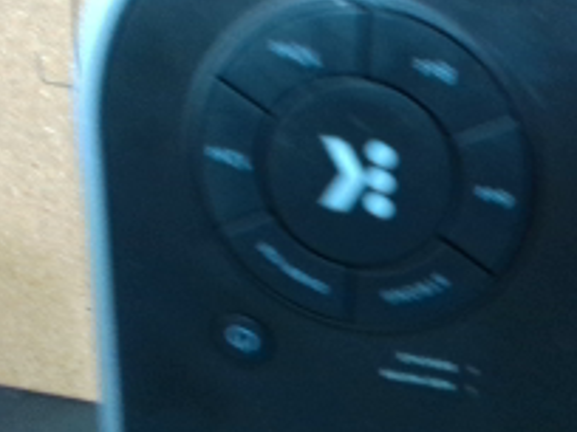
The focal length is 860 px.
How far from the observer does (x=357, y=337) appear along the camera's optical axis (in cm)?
18.4

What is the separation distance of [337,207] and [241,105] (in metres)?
0.028

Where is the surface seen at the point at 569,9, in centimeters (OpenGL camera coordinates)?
(4.8, 3.5, -14.5)

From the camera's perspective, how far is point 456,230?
0.548 ft

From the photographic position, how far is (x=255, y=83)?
165 millimetres

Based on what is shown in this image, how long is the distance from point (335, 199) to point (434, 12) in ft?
0.138

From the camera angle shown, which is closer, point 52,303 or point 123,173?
point 123,173

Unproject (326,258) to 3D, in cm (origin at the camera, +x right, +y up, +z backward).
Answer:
(0.8, -0.9, -17.7)

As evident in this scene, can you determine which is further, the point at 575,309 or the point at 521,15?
the point at 575,309

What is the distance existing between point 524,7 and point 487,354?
2.84 inches

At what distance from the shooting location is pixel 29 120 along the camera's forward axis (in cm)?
55.0

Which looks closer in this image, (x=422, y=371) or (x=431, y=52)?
(x=431, y=52)

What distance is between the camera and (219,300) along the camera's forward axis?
0.623 ft

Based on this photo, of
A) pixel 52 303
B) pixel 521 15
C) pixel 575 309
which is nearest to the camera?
pixel 521 15

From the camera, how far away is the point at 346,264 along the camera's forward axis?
0.177m

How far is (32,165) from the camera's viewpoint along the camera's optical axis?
0.564 meters

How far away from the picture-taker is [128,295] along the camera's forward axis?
196 millimetres

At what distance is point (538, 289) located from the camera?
16.9 cm

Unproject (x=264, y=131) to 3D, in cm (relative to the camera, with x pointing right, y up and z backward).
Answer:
(-0.5, 1.7, -16.9)

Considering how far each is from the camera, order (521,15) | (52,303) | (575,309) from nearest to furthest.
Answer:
1. (521,15)
2. (575,309)
3. (52,303)

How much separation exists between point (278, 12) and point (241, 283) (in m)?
0.060
